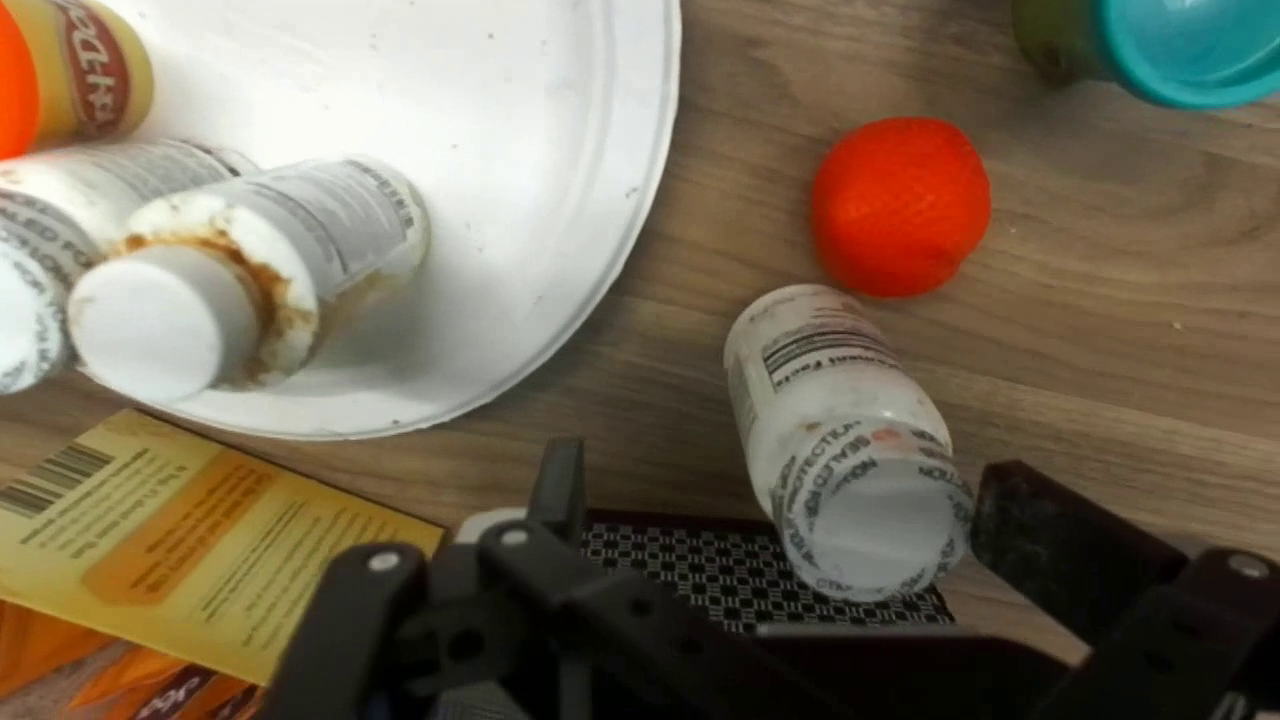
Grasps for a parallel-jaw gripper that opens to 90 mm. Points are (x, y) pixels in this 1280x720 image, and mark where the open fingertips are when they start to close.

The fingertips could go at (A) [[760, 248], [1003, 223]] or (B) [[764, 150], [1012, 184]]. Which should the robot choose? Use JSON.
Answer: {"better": "B", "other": "blocked"}

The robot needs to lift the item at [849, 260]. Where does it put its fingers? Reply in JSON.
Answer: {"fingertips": [[773, 146], [982, 245]]}

